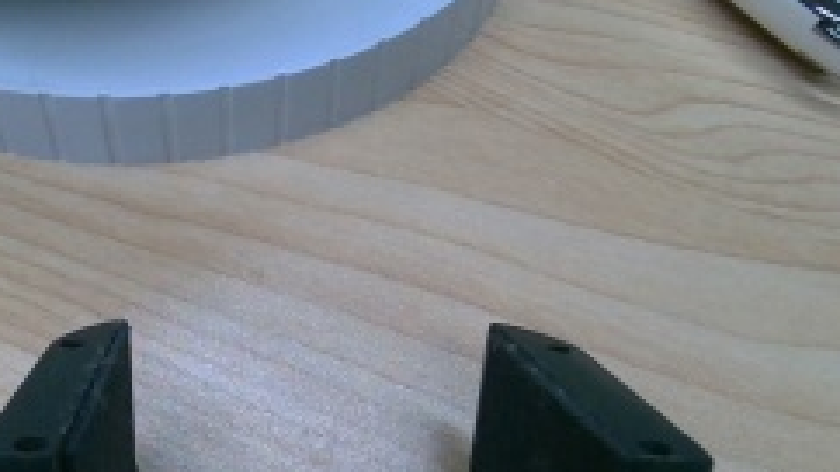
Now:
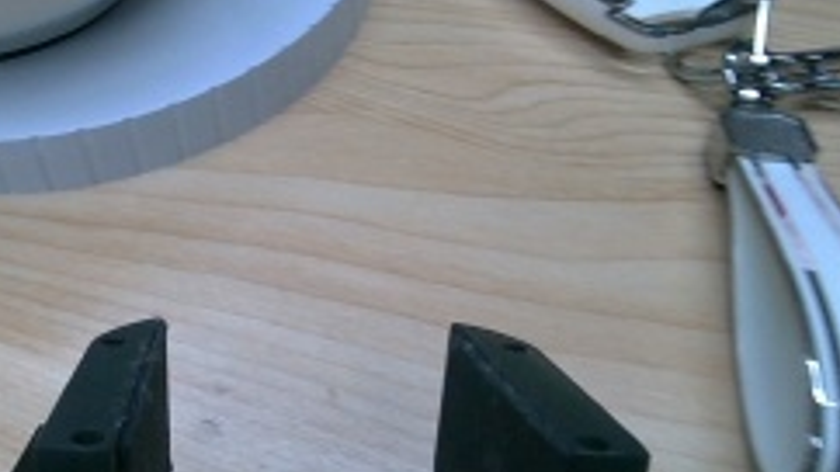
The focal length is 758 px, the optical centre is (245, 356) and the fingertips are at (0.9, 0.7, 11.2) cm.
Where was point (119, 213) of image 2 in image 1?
[197, 204]
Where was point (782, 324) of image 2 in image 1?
out of view
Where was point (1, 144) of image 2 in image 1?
[60, 99]
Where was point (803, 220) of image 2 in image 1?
out of view
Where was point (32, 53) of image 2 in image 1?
out of view
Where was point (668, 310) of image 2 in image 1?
out of view
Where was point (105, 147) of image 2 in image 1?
[189, 118]
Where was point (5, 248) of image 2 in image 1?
[50, 232]
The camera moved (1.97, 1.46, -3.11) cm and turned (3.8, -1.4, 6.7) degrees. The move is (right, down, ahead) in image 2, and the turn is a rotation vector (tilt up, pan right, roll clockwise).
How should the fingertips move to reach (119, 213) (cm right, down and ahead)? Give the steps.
Match in image 1: (197, 204)
Lens distortion: small
With the camera's turn undone = (197, 204) rotated by (-3.8, 1.4, -6.7) degrees = (202, 261)
Shift in x = 202 - 119 = 83 px
Pixels from centre = 202 - 245 = -43 px
Depth = (focal length * move right - pixels from centre * move ahead) / shift = (758 * 1.97 - (-43) * (-3.11)) / 83 = (1493.26 - 133.73) / 83 = 1359.53 / 83 = 16.4 cm
Right of the camera = (x - centre x) * depth / focal length = (119 - 245) * 16.4 / 758 = -2.7 cm
Down from the camera = (y - centre y) * depth / focal length = (213 - 356) * 16.4 / 758 = -3.1 cm
From the fingertips = (right, down, depth) - fingertips = (-2.7, -3.1, 16.4) - (0.9, 0.7, 11.2) = (-3.6, -3.8, 5.2) cm
Is that point where the fingertips would close? no
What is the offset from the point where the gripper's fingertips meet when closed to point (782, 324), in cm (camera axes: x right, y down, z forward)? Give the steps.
Match in image 1: out of view, so can't triangulate
Depth by eye: about 11.9 cm
Right of the camera = (x - centre x) * depth / focal length = (782 - 245) * 11.9 / 758 = 8.4 cm
Down from the camera = (y - centre y) * depth / focal length = (324 - 356) * 11.9 / 758 = -0.5 cm
From the fingertips = (right, down, depth) - fingertips = (8.4, -0.5, 11.9) - (0.9, 0.7, 11.2) = (7.5, -1.2, 0.7) cm
Is that point where the fingertips would close? no
